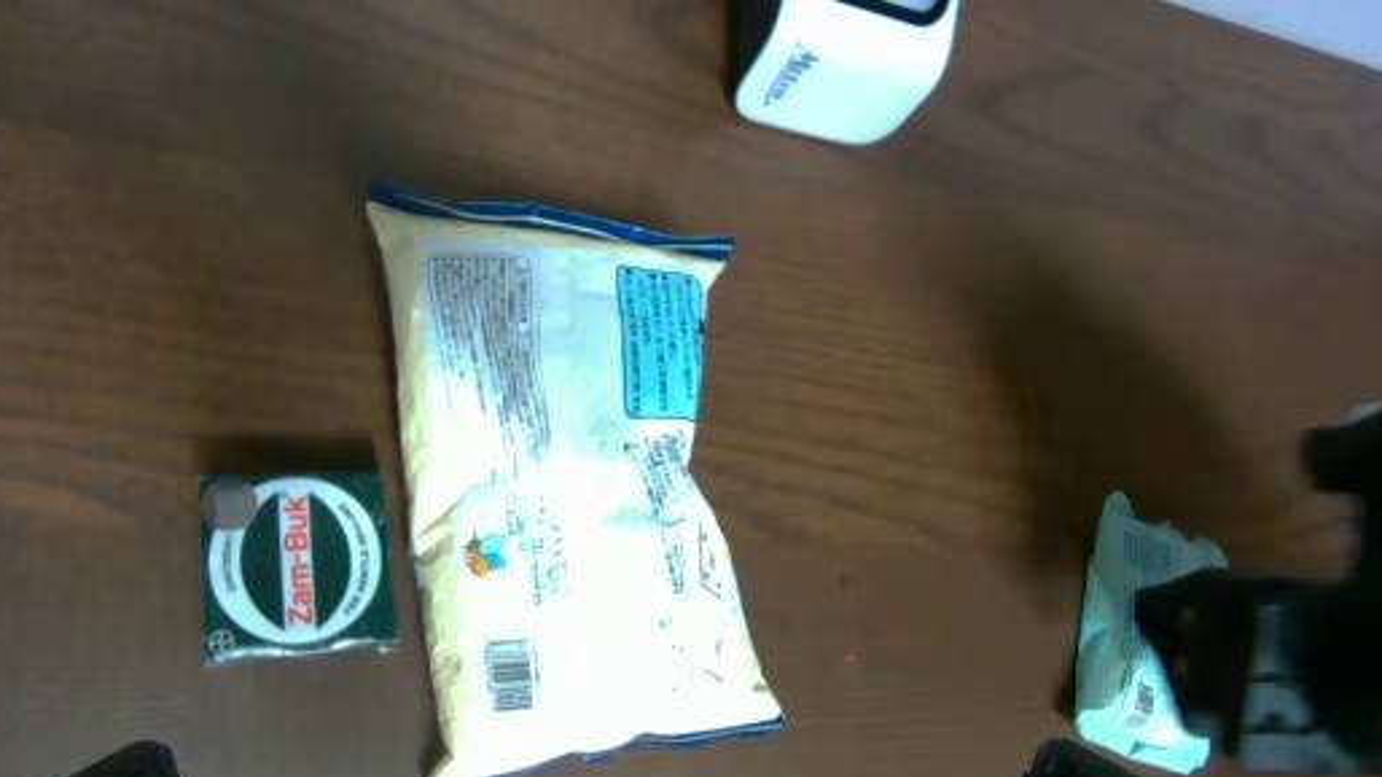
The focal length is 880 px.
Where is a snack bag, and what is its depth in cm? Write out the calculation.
Pixel: (595, 660)
Edges: (548, 209), (605, 752)
Size in pixels = √((605 - 548)² + (752 - 209)²) = 546 px
Actual size ≈ 19.6 cm
Depth = focal length · actual size / size in pixels = 880 · 19.6 / 546 = 31.6 cm
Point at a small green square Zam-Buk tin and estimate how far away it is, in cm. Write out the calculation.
Pixel: (297, 528)
Edges: (206, 570), (392, 565)
Size in pixels = √((392 - 206)² + (570 - 565)²) = 186 px
Actual size ≈ 6.0 cm
Depth = focal length · actual size / size in pixels = 880 · 6.0 / 186 = 28.4 cm
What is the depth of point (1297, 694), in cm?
30.2
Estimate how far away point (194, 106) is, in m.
0.33
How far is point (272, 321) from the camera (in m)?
0.33
